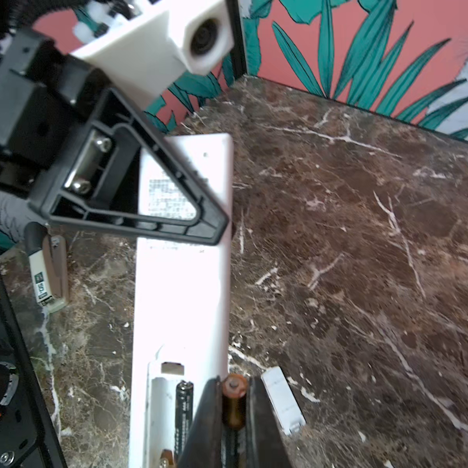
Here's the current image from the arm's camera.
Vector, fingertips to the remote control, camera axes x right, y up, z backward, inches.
-0.9, 1.1, -1.4
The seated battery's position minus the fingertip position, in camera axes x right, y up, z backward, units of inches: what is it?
-0.8, -0.8, -1.2
